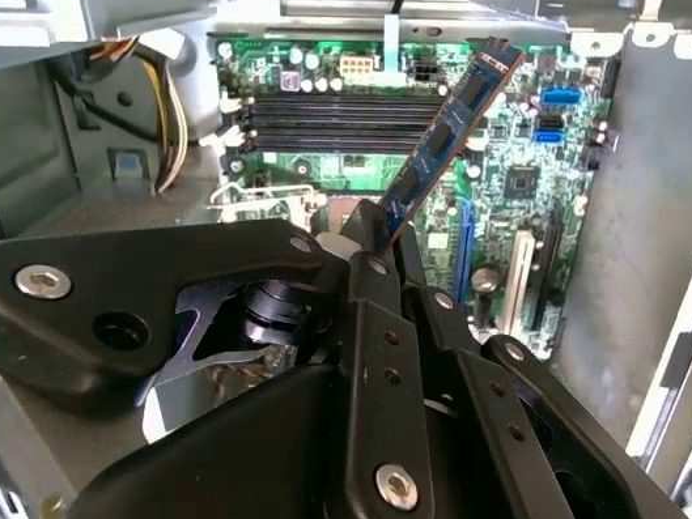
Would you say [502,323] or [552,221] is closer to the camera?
[552,221]

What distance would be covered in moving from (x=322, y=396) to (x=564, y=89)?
0.29 metres

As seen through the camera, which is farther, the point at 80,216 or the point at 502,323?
the point at 502,323

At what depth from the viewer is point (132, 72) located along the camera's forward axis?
325mm

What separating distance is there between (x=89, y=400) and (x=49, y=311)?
1.2cm

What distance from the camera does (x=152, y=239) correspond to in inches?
3.47

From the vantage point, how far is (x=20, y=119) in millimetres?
298

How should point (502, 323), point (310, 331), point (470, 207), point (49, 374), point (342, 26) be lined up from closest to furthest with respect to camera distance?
point (49, 374), point (310, 331), point (342, 26), point (470, 207), point (502, 323)

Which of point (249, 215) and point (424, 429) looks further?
point (249, 215)

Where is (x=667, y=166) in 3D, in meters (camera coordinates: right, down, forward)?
(0.168, -0.048, 0.261)

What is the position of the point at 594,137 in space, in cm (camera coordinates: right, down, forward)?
(15.6, -7.7, 31.7)

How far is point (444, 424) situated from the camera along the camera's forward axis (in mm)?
87

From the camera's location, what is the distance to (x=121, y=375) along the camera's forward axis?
65 mm

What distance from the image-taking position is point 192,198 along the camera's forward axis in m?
0.33

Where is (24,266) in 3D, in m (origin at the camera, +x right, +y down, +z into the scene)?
(-0.043, 0.001, 0.071)

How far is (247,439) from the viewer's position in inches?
2.70

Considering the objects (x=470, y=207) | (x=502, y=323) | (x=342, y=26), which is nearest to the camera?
(x=342, y=26)

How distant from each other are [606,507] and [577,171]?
29.0 cm

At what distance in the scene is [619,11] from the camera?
0.17m

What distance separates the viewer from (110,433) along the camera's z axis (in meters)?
0.07

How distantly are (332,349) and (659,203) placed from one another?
0.25 m

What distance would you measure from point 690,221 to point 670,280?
0.111ft

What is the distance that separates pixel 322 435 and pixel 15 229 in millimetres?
283
